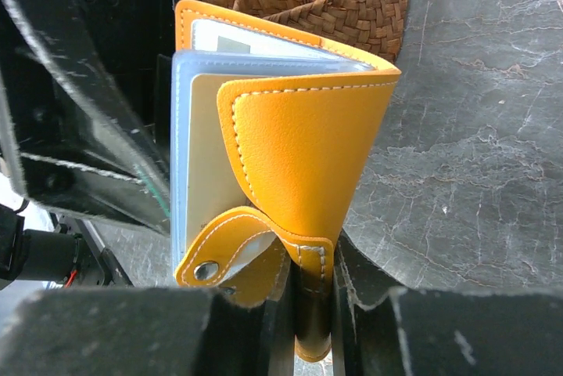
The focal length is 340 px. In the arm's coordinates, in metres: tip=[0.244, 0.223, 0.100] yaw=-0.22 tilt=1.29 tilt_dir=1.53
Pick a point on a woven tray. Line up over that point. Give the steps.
Woven tray: pixel (358, 23)
Going straight down, the gripper lands at: (312, 227)
Offset right in the image ≈ 0.011 m
Offset up in the image ≈ 0.144 m
Image right, in the arm's axes = (cos(yaw), sin(yaw)) = (cos(-0.22), sin(-0.22)) = (0.976, -0.218)
Image up, in the arm's axes = (-sin(yaw), cos(yaw)) = (0.218, 0.976)
Move = offset right × image right + offset up × image up = 0.011 × (0.976, -0.218) + 0.144 × (0.218, 0.976) = (0.042, 0.138) m
New position = tip + move = (0.244, 0.223) + (0.042, 0.138) = (0.286, 0.361) m
Distance to move = √(0.042² + 0.138²) = 0.144 m
Lined up already (within 0.02 m)? 0.144 ≥ 0.02, so no
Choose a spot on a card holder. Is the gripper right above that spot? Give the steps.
Card holder: pixel (298, 121)
Going straight down, the gripper lands at: (312, 227)
Offset right in the image ≈ 0.039 m (measured parallel to the ground, though from here the point appears left of the landing spot)
Offset up in the image ≈ 0.007 m
Image right, in the arm's axes = (cos(yaw), sin(yaw)) = (cos(-0.22), sin(-0.22)) = (0.976, -0.218)
Image up, in the arm's axes = (-sin(yaw), cos(yaw)) = (0.218, 0.976)
Move = offset right × image right + offset up × image up = 0.039 × (0.976, -0.218) + 0.007 × (0.218, 0.976) = (0.040, -0.002) m
New position = tip + move = (0.244, 0.223) + (0.040, -0.002) = (0.284, 0.221) m
Distance to move = √(0.040² + (-0.002)²) = 0.040 m
Lined up (within 0.02 m)? 0.040 ≥ 0.02, so no
